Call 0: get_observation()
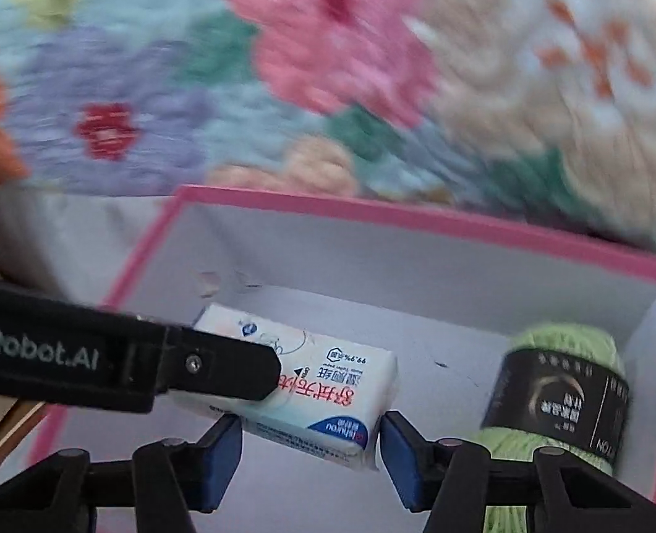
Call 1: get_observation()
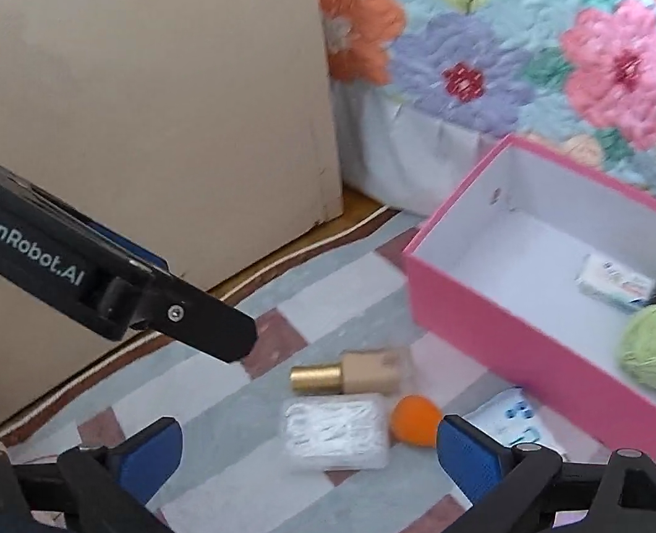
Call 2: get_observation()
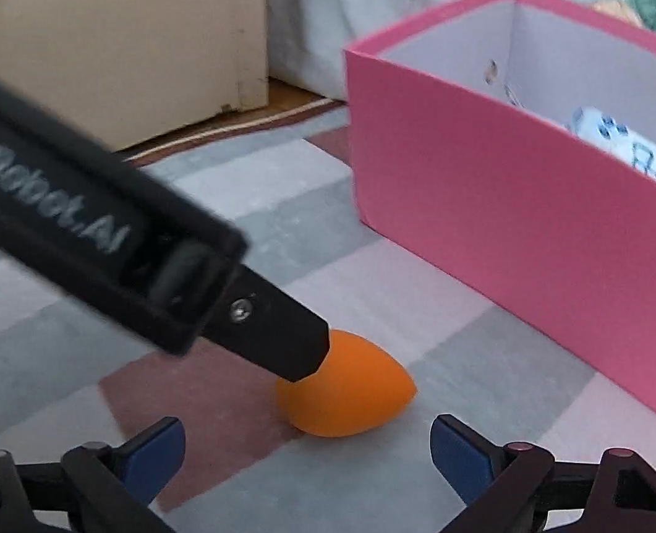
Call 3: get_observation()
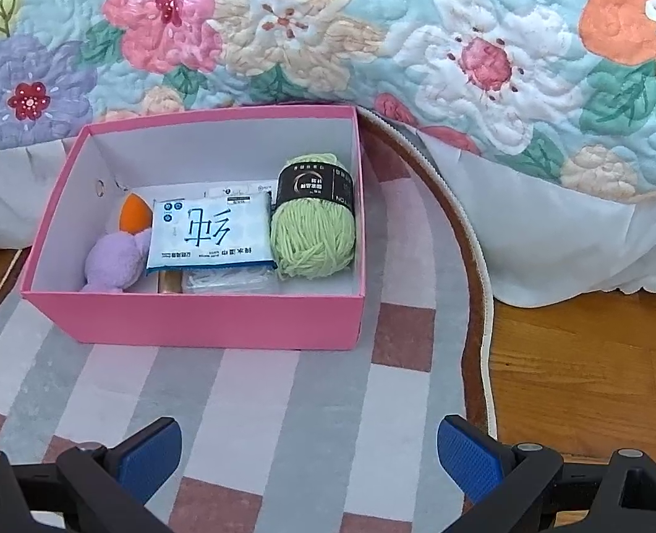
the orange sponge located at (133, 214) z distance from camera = 431 mm
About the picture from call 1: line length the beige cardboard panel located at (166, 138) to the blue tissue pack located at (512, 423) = 387 mm
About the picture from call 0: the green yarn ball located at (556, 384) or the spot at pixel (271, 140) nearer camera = The green yarn ball located at (556, 384)
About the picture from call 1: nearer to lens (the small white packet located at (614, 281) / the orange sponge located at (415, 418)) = The orange sponge
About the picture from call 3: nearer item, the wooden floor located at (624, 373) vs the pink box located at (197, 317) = The pink box
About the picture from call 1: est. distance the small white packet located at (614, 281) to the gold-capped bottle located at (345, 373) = 290 mm
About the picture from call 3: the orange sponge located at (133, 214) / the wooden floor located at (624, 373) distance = 530 mm
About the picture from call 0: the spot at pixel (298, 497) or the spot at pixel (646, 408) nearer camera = The spot at pixel (646, 408)
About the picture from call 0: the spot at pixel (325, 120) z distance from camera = 256 mm
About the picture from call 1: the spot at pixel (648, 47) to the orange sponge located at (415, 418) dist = 390 mm
